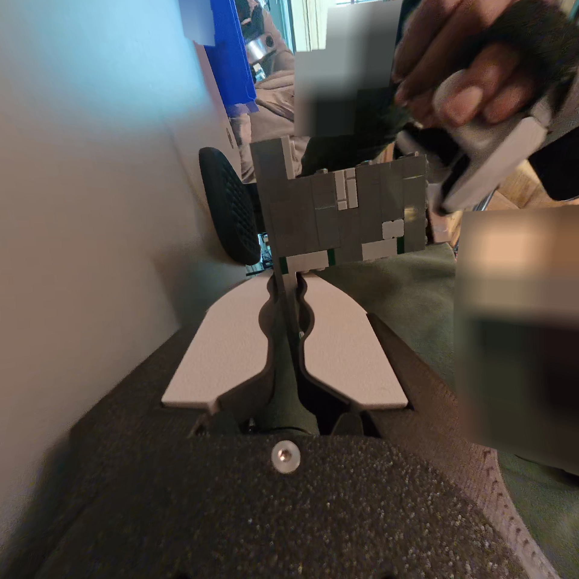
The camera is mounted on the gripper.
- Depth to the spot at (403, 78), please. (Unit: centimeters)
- About 15.9 cm.
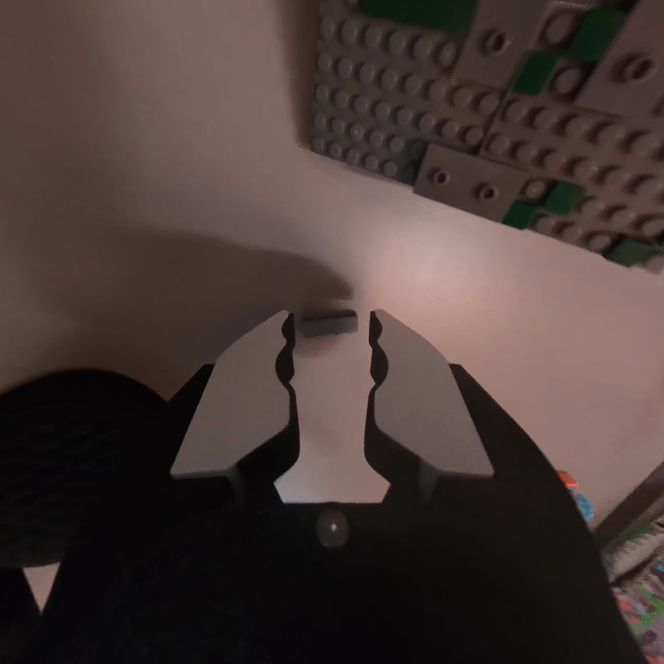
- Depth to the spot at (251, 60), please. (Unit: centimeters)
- About 11.0 cm.
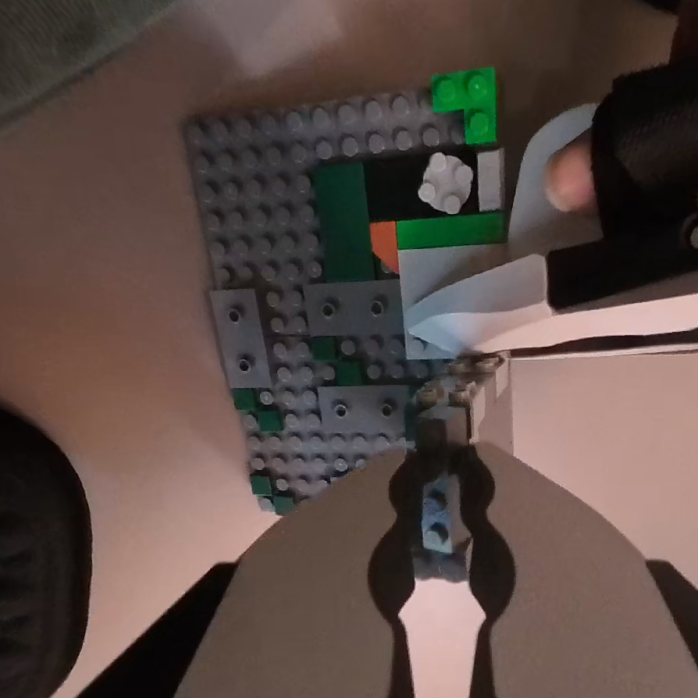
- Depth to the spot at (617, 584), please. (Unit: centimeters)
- About 8.1 cm.
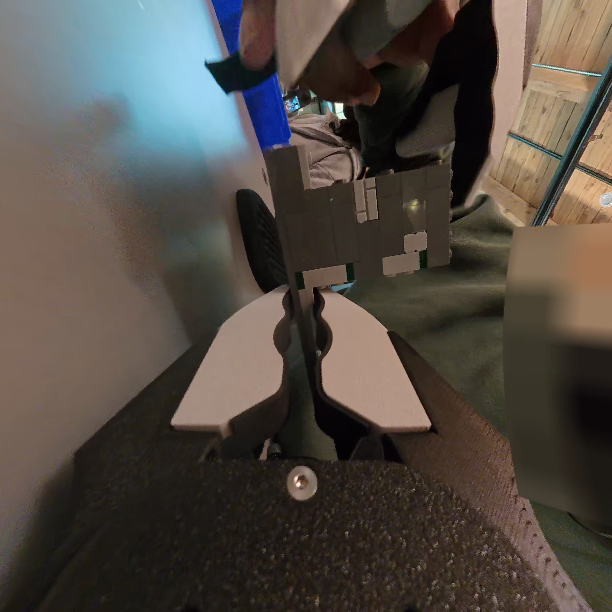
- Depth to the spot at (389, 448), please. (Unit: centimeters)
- About 6.1 cm.
